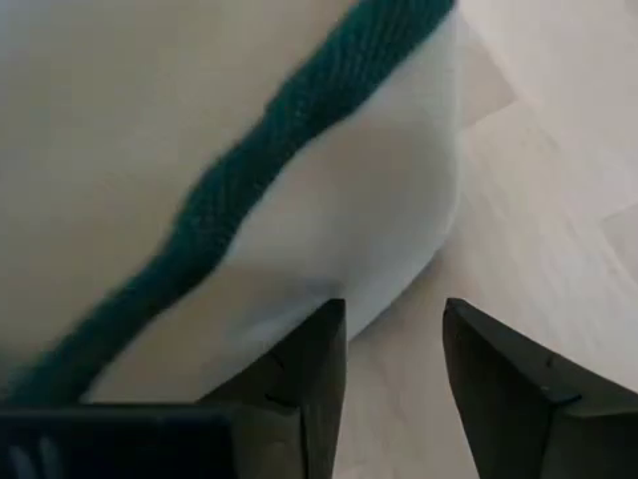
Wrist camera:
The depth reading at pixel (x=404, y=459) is 0.130 m.
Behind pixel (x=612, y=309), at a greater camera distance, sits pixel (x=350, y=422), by 0.021 m.
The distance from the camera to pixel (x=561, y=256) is 0.129 m.
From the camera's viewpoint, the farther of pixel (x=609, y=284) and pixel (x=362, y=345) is pixel (x=362, y=345).
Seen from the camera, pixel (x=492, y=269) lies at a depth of 0.136 m.
